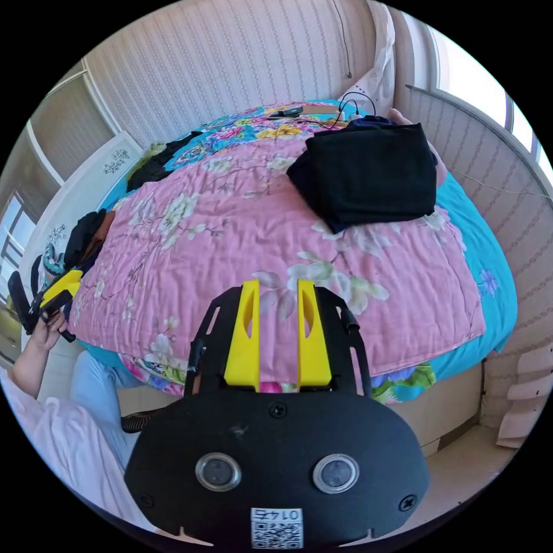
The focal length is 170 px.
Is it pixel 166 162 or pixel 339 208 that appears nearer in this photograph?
pixel 339 208

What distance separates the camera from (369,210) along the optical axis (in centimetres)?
30.0

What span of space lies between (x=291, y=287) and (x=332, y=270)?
8.0 centimetres

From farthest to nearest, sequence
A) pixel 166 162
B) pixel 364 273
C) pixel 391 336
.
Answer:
pixel 166 162 → pixel 364 273 → pixel 391 336

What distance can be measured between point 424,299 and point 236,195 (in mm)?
513

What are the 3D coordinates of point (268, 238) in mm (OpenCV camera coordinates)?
(-17, -78, 339)

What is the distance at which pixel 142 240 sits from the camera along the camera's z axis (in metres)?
0.478

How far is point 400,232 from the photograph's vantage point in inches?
11.23

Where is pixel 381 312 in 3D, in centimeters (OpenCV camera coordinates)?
(16.7, 5.7, 22.9)

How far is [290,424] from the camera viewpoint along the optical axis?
0.126ft

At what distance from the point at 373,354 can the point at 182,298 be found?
1.226 ft

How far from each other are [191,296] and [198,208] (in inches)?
11.40

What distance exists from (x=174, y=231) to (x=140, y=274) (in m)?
0.168

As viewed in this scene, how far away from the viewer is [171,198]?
530 mm

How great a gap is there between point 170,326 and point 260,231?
282 mm

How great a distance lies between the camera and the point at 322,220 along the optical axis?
335 mm

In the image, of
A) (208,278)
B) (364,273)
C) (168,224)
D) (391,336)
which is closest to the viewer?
(391,336)

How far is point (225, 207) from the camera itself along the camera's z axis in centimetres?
42.0

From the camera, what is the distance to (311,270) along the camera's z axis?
29.2 centimetres

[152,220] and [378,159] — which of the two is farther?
[152,220]

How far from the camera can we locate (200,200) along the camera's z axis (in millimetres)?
470

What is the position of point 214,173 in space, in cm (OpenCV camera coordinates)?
(-22.8, -37.9, 51.9)

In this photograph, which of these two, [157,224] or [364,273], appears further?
[157,224]
